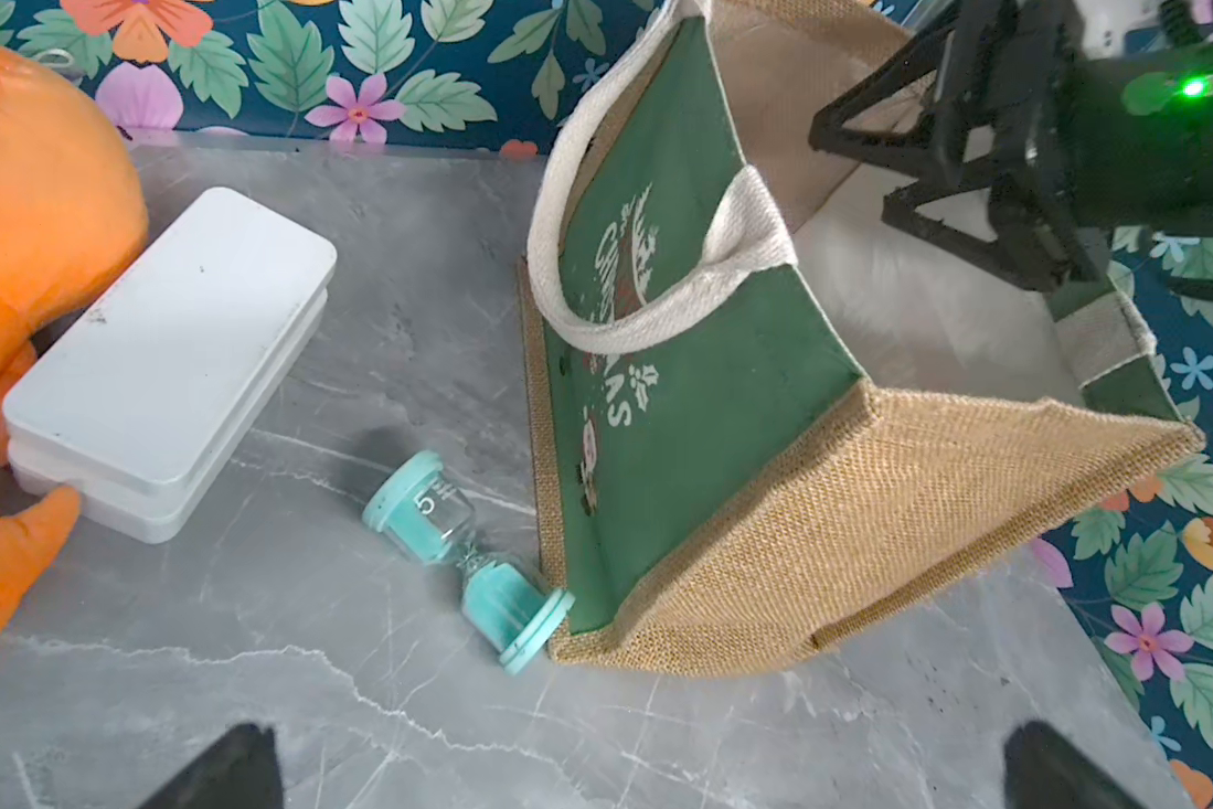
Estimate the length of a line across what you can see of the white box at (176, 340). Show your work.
Actual size ≈ 13.8 cm
Endpoints: (75, 488), (267, 209)
Size in pixels = sqrt((267 - 75)^2 + (488 - 209)^2) = 339 px
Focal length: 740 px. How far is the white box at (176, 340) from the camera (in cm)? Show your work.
Depth = focal length * actual size / size in pixels = 740 * 13.8 / 339 = 30.1 cm
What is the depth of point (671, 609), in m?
0.320
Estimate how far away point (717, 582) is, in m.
0.305
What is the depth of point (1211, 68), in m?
0.223
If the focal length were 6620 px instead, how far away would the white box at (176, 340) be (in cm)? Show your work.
Depth = focal length * actual size / size in pixels = 6620 * 13.8 / 339 = 269.5 cm
